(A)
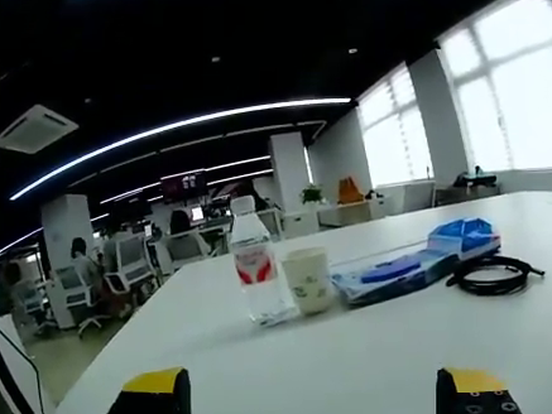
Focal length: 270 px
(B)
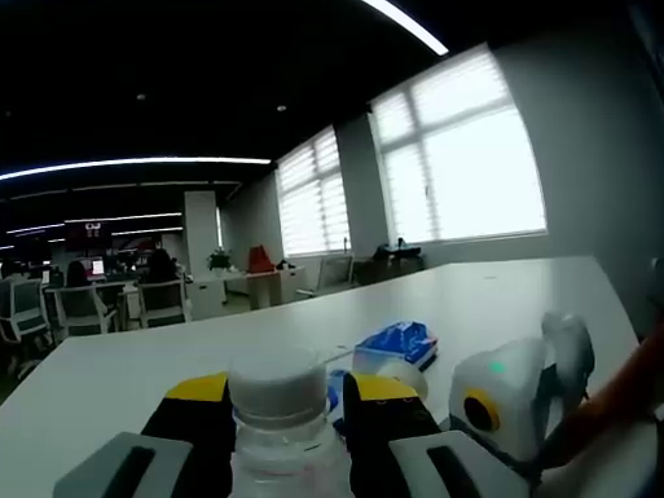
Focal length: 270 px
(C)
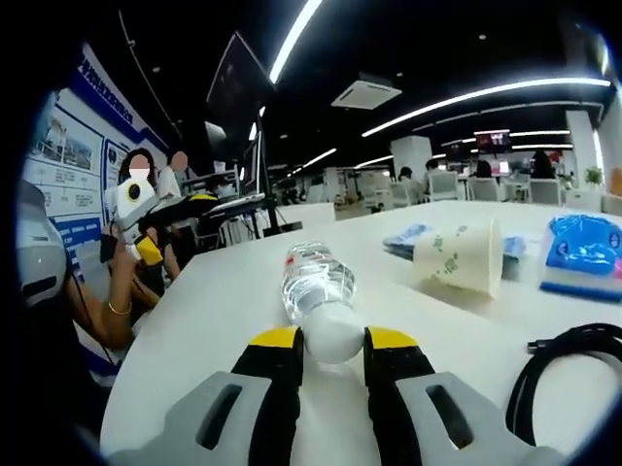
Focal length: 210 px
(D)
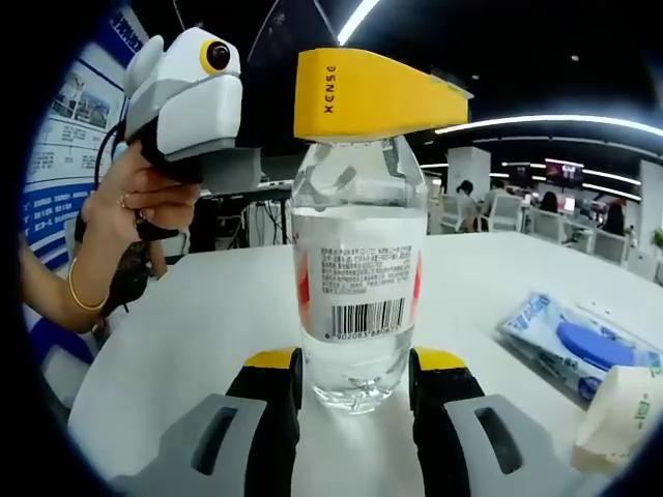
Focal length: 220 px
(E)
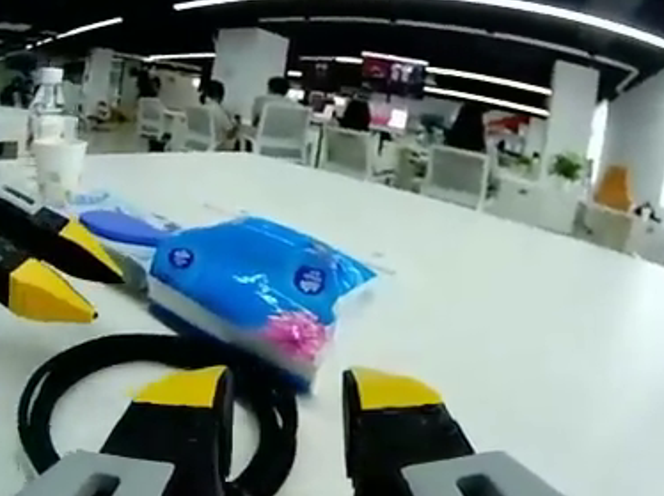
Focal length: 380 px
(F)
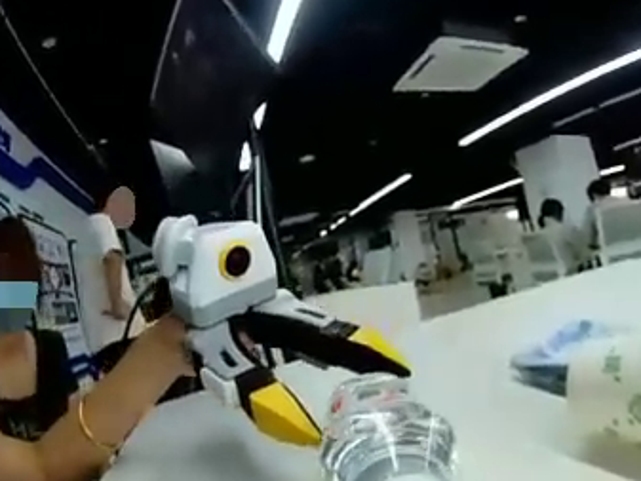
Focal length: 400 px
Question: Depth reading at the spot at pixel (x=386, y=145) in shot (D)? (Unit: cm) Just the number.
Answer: 6.8

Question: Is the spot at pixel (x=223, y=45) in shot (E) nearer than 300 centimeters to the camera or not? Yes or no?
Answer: No.

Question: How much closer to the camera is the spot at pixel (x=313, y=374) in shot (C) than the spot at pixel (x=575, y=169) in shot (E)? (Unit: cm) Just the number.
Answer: 261.4

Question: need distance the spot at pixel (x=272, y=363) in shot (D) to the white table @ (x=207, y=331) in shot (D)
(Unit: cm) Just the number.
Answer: 14.5

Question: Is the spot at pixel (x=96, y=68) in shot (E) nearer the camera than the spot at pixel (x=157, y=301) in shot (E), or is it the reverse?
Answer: spot at pixel (x=157, y=301) in shot (E)

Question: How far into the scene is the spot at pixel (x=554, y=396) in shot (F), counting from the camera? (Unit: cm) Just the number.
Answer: 25.1

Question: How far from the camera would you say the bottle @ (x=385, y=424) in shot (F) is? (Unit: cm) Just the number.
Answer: 12.8

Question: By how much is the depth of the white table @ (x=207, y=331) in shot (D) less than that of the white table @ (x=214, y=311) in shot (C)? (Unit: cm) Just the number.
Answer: 3.9

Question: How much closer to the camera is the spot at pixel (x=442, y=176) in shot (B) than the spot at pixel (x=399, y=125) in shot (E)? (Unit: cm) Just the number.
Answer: 81.3

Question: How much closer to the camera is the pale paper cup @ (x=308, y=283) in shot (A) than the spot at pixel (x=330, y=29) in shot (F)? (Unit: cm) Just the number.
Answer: 249.2

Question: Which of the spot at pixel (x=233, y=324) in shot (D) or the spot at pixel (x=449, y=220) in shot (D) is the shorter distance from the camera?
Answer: spot at pixel (x=233, y=324) in shot (D)

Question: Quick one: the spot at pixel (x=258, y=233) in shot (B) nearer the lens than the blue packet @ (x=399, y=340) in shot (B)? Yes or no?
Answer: No.

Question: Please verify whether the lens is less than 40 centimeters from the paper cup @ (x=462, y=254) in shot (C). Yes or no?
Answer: Yes.

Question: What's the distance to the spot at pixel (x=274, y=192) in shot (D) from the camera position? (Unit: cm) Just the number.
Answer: 54.8

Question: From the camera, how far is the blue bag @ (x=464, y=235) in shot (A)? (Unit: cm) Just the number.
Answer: 41.9

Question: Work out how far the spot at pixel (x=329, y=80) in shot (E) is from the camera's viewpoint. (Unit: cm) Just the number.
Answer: 352.0

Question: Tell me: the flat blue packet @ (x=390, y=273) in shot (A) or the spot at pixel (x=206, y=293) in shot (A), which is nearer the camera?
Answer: flat blue packet @ (x=390, y=273) in shot (A)

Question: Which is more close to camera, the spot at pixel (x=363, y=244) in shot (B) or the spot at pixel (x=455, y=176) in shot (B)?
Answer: spot at pixel (x=455, y=176) in shot (B)

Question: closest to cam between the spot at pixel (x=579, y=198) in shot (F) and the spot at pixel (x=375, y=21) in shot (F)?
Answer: spot at pixel (x=375, y=21) in shot (F)

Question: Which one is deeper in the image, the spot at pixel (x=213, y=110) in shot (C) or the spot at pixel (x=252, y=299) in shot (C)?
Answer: spot at pixel (x=213, y=110) in shot (C)

